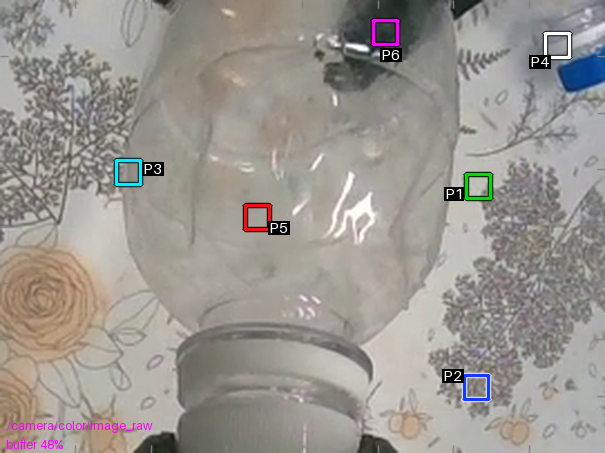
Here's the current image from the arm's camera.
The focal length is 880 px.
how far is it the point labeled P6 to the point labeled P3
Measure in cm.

4.8 centimetres

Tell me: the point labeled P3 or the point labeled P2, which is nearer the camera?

the point labeled P3

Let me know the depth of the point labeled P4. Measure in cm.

38.7 centimetres

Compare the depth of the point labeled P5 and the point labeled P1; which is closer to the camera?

the point labeled P5

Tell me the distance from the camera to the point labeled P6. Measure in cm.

14.8 centimetres

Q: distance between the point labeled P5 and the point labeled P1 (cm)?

27.7 centimetres

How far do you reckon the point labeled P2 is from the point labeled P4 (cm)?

15.1 centimetres

